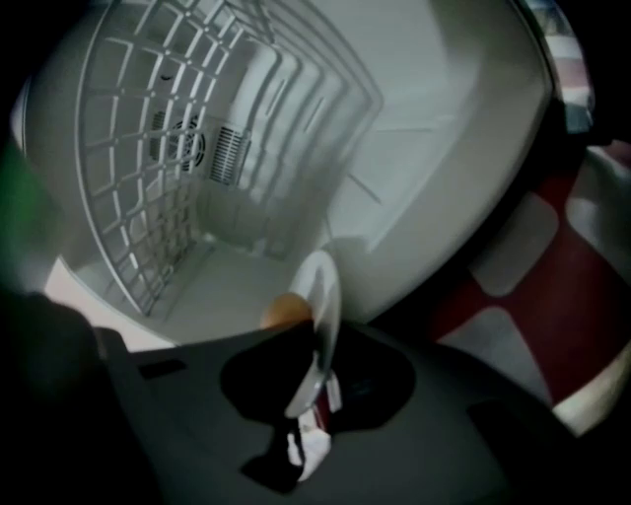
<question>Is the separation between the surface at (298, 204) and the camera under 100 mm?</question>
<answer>No.</answer>
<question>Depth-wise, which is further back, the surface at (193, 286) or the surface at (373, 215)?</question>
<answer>The surface at (193, 286).</answer>
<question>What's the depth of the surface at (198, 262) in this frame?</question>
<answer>224 mm.</answer>
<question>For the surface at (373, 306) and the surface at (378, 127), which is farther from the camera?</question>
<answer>The surface at (378, 127).</answer>
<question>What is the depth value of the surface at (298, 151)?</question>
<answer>196 mm.</answer>
